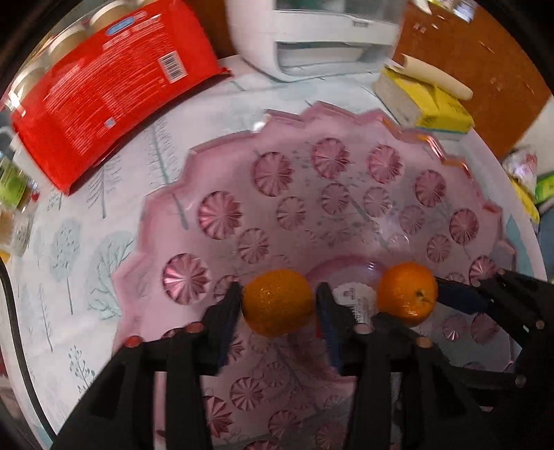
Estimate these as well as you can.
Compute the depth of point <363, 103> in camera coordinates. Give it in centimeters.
22.9 cm.
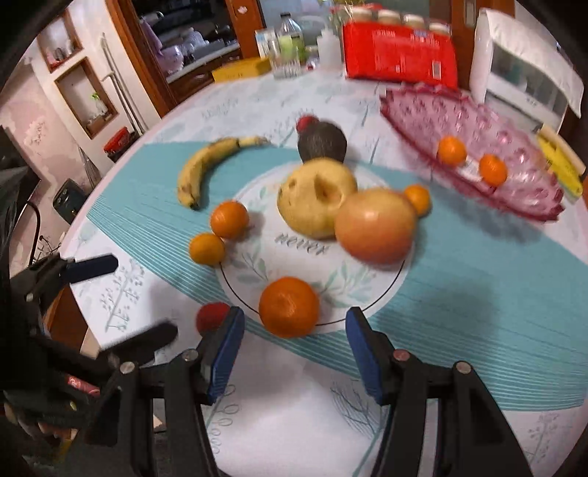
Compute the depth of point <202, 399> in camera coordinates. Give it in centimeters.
6.3 cm.
